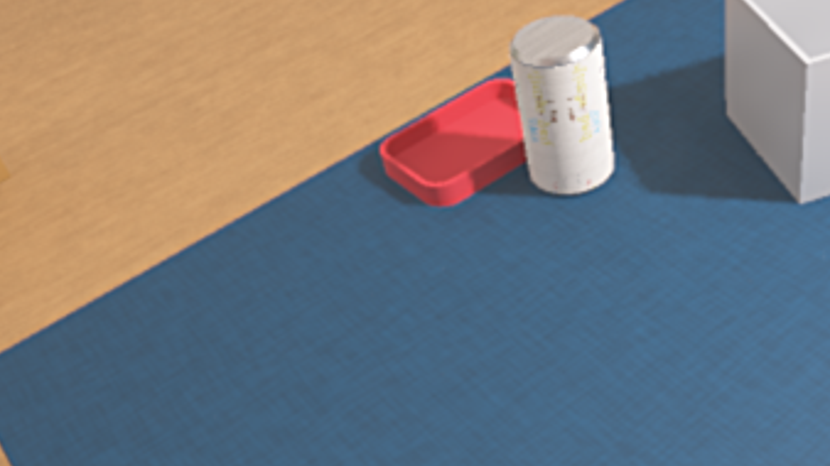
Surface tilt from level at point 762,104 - 90°
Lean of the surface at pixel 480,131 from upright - 90°
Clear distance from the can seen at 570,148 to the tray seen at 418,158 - 8mm
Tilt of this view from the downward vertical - 52°
